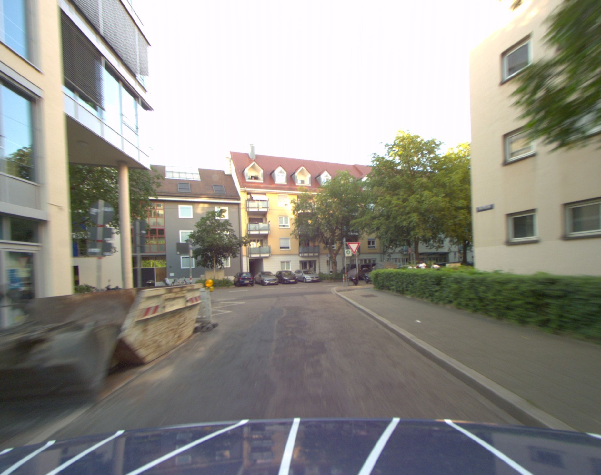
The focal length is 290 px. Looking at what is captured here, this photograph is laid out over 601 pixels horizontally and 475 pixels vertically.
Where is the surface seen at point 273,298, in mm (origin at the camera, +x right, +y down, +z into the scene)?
(-1563, 3448, 16242)

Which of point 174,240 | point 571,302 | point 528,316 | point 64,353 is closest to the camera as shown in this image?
point 64,353

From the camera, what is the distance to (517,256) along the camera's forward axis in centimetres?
992

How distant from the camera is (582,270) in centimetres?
831

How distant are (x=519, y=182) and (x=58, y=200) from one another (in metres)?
14.3

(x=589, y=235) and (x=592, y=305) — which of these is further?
(x=589, y=235)

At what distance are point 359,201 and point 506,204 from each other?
68.3ft

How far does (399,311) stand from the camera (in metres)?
9.88

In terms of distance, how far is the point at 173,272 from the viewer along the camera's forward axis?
32936mm

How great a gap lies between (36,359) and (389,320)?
7.75 metres

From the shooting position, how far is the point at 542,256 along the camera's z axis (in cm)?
926

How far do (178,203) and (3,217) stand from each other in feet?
92.6

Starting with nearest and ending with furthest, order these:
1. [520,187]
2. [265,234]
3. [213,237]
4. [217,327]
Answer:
[217,327] → [520,187] → [213,237] → [265,234]

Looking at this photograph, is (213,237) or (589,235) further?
(213,237)

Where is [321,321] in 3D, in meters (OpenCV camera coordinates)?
(0.64, 2.62, 8.89)

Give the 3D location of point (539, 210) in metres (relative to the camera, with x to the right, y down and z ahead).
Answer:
(7.48, -0.80, 9.46)

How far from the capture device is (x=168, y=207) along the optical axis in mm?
33584

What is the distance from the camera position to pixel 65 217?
8.80 meters

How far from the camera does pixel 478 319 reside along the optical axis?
7.81 metres

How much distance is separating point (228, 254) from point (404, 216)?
17.1m

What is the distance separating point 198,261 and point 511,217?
25669mm

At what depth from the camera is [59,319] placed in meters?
5.14

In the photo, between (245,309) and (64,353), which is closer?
(64,353)
